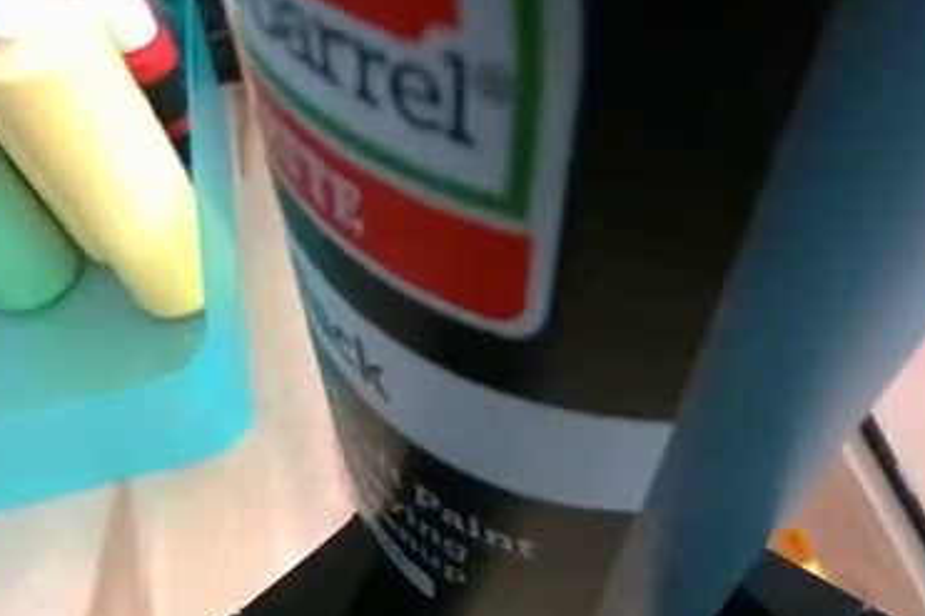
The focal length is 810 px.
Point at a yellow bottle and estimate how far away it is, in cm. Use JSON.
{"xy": [41, 66], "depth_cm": 27.0}
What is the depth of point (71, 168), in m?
0.30
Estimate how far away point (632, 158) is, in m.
0.04
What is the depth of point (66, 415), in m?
0.29
